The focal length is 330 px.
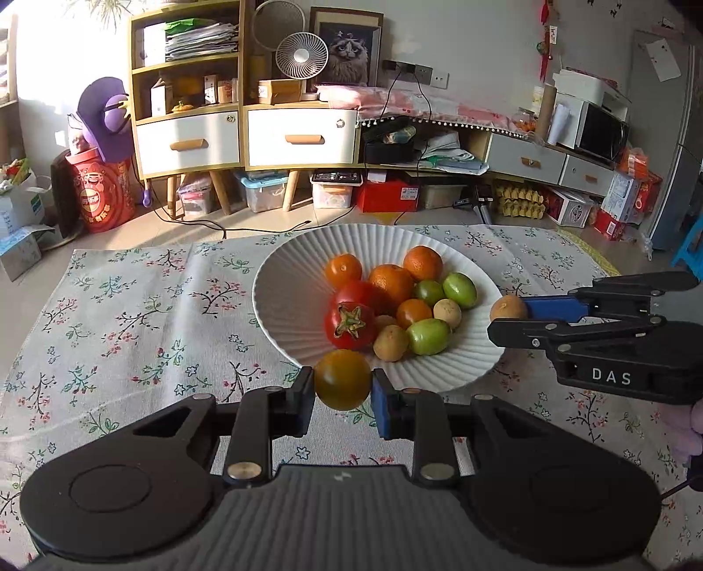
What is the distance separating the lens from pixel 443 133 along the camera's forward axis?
42.89 inches

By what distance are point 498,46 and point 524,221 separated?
846 millimetres

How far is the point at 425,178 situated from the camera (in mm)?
1151

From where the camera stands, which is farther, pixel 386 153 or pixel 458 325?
pixel 386 153

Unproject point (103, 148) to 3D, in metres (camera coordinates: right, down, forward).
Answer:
(-0.820, -0.527, 0.815)

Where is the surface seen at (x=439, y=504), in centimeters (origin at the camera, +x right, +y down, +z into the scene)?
(1.8, 3.8, 5.1)

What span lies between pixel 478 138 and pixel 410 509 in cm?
135.0

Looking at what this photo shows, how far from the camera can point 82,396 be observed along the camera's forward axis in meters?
0.191

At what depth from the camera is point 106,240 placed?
0.957 metres

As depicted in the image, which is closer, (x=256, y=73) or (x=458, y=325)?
(x=458, y=325)

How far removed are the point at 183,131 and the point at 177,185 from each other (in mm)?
226

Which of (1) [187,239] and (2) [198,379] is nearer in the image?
(2) [198,379]

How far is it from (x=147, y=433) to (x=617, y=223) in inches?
79.85

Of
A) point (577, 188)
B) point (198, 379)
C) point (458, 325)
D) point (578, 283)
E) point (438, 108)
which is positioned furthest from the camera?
point (577, 188)

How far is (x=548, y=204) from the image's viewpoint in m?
1.363

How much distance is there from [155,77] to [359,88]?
2.337ft

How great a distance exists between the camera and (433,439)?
2.81 inches

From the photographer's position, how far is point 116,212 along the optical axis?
1007mm

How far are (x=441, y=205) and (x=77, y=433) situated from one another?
1.337m

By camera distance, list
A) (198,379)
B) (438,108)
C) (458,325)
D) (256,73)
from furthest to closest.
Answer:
(438,108) → (256,73) → (458,325) → (198,379)

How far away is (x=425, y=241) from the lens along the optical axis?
32.4 centimetres

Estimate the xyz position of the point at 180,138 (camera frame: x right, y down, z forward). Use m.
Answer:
(-0.518, -0.525, 0.869)

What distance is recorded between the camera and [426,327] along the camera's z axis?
224 mm
